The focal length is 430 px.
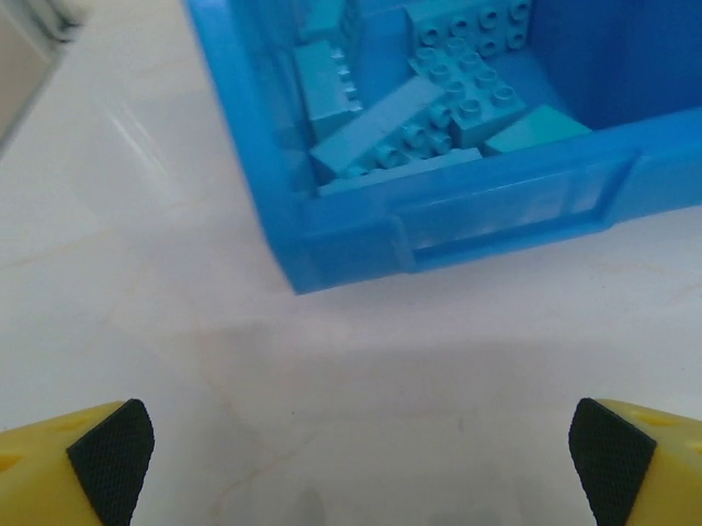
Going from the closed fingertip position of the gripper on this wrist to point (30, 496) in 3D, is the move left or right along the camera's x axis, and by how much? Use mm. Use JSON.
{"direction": "left", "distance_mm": 48}

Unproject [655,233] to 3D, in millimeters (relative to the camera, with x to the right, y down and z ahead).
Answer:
(118, -11, 166)

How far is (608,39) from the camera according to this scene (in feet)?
0.545

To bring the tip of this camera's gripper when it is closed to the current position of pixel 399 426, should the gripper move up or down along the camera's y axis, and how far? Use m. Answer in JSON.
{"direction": "down", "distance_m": 0.021}

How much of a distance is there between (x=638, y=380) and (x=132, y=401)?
0.148 metres

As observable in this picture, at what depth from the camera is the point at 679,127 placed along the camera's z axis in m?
0.121

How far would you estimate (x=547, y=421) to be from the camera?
0.451 ft

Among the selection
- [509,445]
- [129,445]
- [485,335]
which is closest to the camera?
[129,445]

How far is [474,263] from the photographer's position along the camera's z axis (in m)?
0.175

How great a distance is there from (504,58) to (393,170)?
0.403ft

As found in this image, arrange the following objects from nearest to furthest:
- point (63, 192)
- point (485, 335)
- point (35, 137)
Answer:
point (485, 335) → point (63, 192) → point (35, 137)

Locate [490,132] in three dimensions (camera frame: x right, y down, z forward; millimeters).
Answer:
(62, -58, 191)

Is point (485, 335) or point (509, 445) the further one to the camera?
point (485, 335)

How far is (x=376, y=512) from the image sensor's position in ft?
0.435

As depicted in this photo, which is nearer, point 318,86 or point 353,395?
point 353,395

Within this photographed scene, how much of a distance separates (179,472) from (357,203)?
113 mm

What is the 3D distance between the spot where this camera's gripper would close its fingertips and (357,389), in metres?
0.063

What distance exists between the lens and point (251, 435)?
153 mm

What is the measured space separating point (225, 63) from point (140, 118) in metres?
0.207

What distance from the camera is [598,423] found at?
0.084 m

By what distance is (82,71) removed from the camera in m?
0.339

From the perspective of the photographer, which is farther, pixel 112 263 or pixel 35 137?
pixel 35 137

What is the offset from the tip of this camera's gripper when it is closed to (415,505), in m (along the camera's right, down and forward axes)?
(0.018, 0.040, 0.038)

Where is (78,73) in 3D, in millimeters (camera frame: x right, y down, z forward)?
(-217, -150, 338)

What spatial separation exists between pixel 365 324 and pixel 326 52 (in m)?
0.144

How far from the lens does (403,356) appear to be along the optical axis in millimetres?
159

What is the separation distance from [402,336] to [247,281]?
7.4 cm
